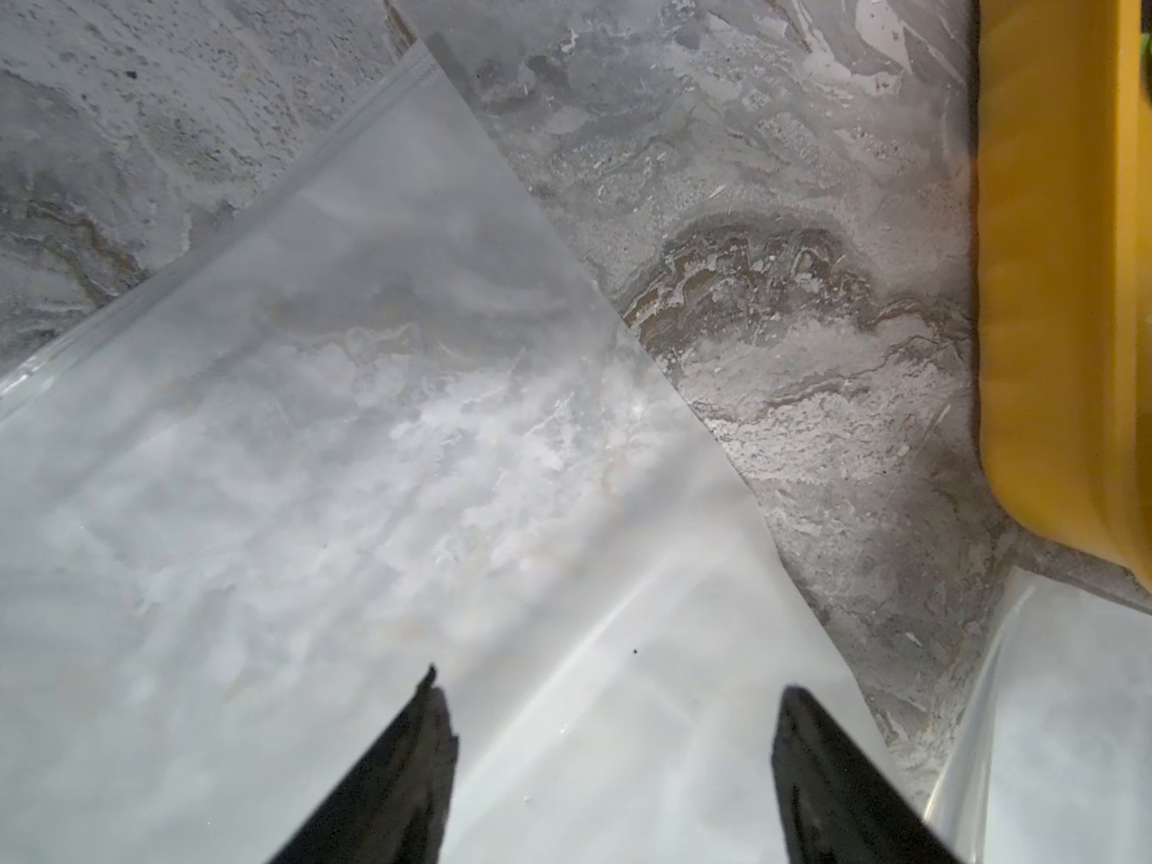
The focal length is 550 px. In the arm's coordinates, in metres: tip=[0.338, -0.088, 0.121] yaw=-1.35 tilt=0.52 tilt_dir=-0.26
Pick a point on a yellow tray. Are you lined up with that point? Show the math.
Yellow tray: pixel (1118, 445)
Going straight down, the gripper lands at: (540, 559)
Gap right in the image ≈ 0.175 m
Gap up in the image ≈ 0.040 m
Image right, in the arm's axes = (cos(yaw), sin(yaw)) = (cos(-1.35), sin(-1.35)) = (0.219, -0.976)
Image up, in the arm's axes = (-sin(yaw), cos(yaw)) = (0.976, 0.219)
Move = gap right × image right + gap up × image up = 0.175 × (0.219, -0.976) + 0.040 × (0.976, 0.219) = (0.077, -0.162) m
Goal = tip + move = (0.338, -0.088) + (0.077, -0.162) = (0.415, -0.250) m
Length of the move = √(0.077² + (-0.162)²) = 0.179 m
Lined up (within 0.02 m)? 0.179 ≥ 0.02, so no
